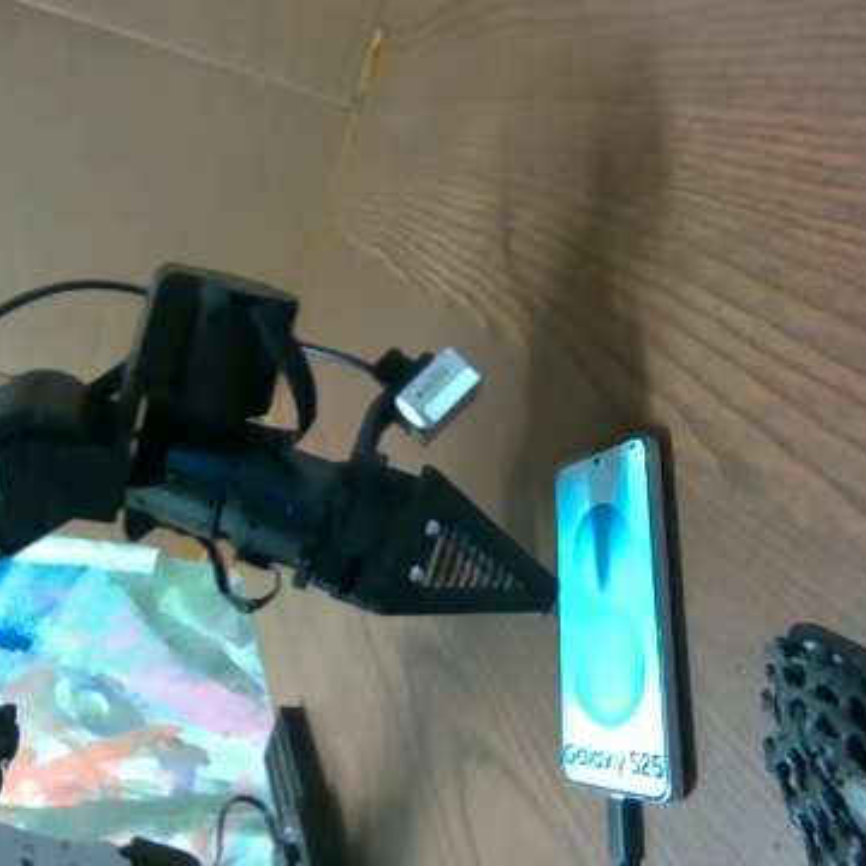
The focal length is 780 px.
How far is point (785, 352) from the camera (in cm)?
28.1
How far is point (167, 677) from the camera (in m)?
1.100
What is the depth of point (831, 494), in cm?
25.5
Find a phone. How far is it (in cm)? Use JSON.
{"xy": [619, 706], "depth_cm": 31.6}
